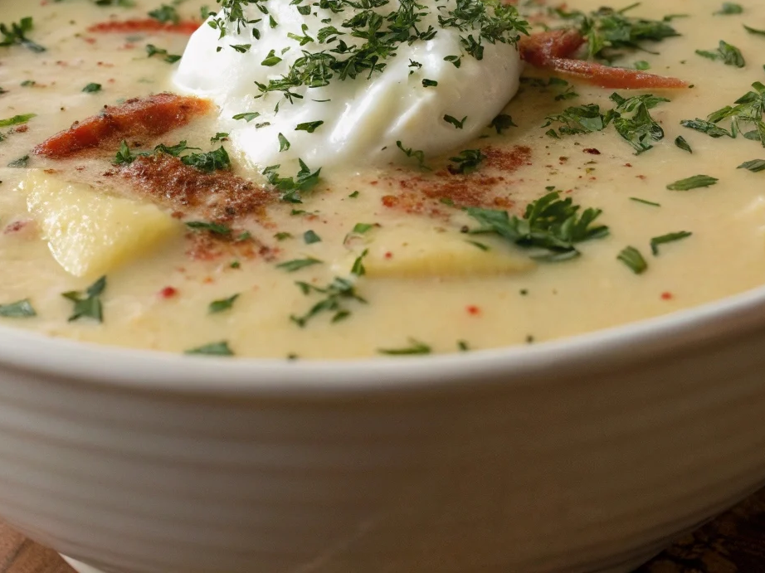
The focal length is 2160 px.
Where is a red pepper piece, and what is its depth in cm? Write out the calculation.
Pixel: (584, 70)
Opposite edges: (518, 41), (685, 84)
Size in the image = sqrt((685 - 518)^2 + (84 - 41)^2) = 172 px
Real size ≈ 3.0 cm
Distance from the camera = focal length * real size / size in the image = 2160 * 3.0 / 172 = 37.7 cm
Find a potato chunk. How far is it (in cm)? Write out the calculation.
Pixel: (440, 255)
Opposite edges: (370, 252), (533, 261)
Size in the image = sqrt((533 - 370)^2 + (261 - 252)^2) = 163 px
Real size ≈ 2.4 cm
Distance from the camera = focal length * real size / size in the image = 2160 * 2.4 / 163 = 31.8 cm
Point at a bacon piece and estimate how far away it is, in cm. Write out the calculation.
Pixel: (125, 123)
Opposite edges: (31, 151), (207, 99)
Size in the image = sqrt((207 - 31)^2 + (151 - 99)^2) = 184 px
Real size ≈ 3.0 cm
Distance from the camera = focal length * real size / size in the image = 2160 * 3.0 / 184 = 35.2 cm
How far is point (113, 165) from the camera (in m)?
0.347
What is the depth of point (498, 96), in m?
0.357
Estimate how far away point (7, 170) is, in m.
0.345
